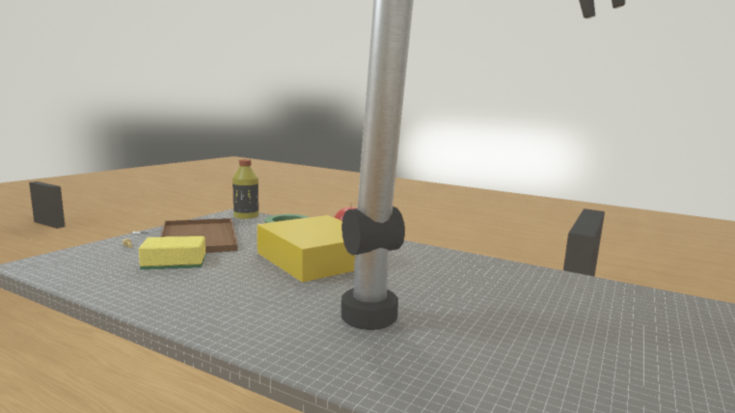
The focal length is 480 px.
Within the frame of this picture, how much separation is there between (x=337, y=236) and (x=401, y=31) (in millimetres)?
426

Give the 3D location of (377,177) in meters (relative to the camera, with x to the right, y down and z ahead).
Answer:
(0.013, -0.038, 0.629)

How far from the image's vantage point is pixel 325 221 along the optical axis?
39.55 inches

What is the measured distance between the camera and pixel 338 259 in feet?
2.85

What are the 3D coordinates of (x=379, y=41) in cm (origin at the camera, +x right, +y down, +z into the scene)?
(1.4, -19.8, 58.3)

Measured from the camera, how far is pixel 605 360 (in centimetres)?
60.8

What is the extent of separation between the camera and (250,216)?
4.074 feet

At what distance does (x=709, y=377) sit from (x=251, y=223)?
956mm

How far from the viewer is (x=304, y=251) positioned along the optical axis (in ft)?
2.70

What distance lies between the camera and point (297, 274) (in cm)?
84.3

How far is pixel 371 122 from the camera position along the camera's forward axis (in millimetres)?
613

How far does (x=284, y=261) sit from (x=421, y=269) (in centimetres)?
25.7

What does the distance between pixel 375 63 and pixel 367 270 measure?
274 mm

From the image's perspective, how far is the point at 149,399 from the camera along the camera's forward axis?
4.963 feet

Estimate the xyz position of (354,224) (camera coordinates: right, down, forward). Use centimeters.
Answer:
(-1.8, 2.4, 64.9)

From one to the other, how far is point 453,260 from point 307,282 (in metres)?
0.32

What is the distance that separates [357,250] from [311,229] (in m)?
0.31

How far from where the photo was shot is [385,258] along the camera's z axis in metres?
0.67
